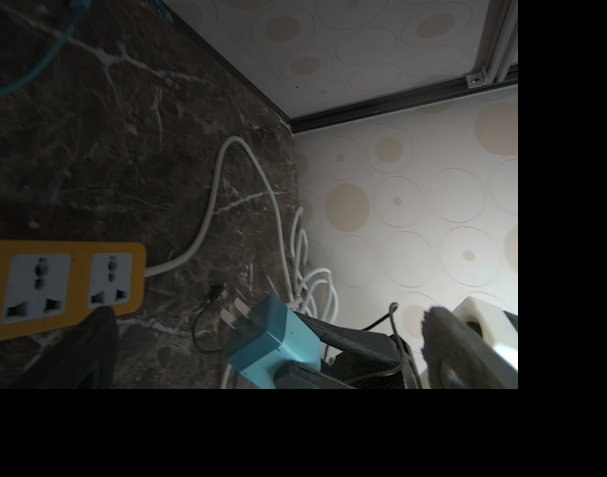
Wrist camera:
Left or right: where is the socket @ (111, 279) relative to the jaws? left
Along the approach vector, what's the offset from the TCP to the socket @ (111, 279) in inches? 4.0 inches
